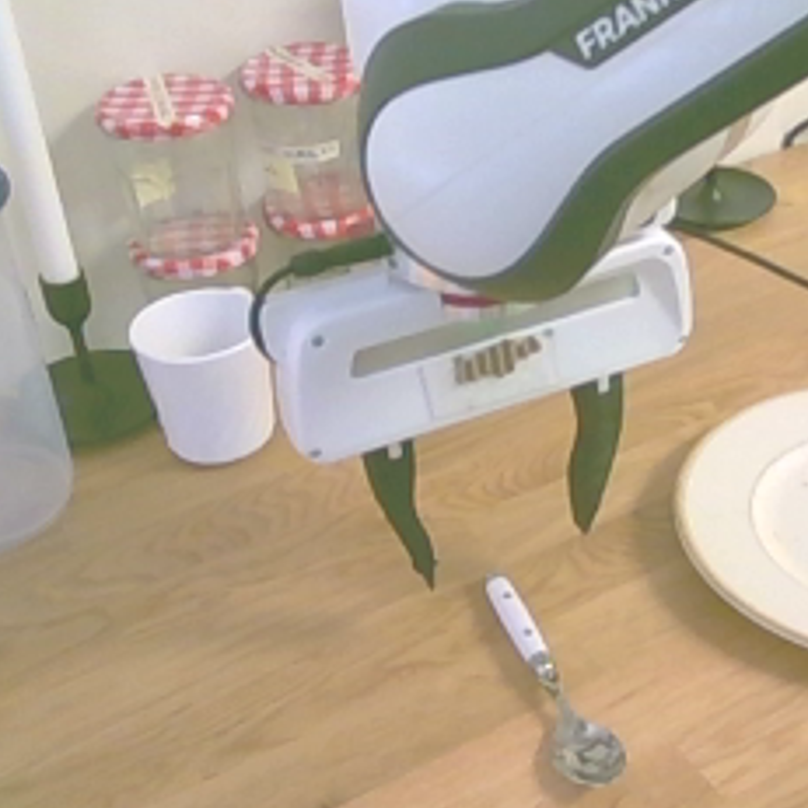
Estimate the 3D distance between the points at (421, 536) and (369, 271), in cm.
14.3
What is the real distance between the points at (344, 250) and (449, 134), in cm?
17.6
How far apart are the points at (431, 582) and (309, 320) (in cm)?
16.9
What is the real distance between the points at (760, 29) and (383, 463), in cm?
32.5
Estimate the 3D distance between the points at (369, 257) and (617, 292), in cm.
12.1
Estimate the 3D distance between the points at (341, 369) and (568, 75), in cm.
23.2
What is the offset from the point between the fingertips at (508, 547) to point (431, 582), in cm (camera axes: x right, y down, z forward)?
-3.7, 1.6, -2.5
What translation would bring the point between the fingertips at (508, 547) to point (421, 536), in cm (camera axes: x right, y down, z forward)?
-4.1, -0.8, -4.3
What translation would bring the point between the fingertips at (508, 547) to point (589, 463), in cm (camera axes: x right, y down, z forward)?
4.1, -4.4, -2.1
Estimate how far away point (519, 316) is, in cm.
62.3
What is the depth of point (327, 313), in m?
0.578
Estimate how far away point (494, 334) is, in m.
0.621
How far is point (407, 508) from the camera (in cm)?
65.8
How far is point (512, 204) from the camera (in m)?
0.420
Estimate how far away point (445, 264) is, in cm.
44.6
